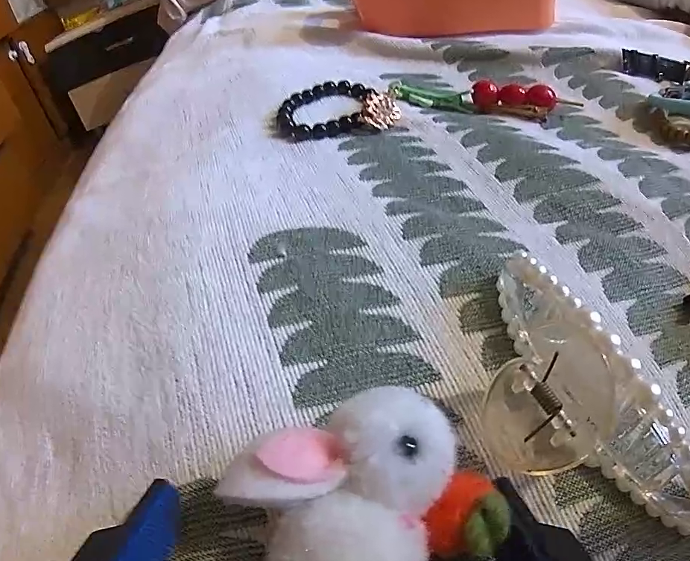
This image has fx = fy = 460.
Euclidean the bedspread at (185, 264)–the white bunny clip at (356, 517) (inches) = 5
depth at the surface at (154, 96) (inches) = 15
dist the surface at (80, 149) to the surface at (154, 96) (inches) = 51
